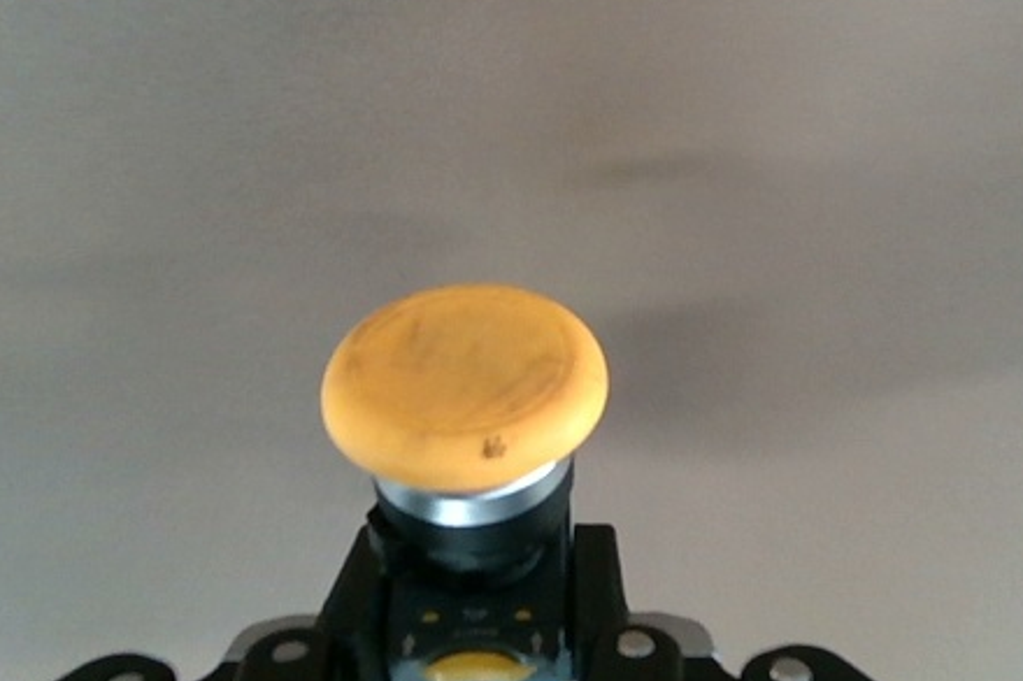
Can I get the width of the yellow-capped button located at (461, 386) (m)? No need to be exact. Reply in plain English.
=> roughly 0.04 m
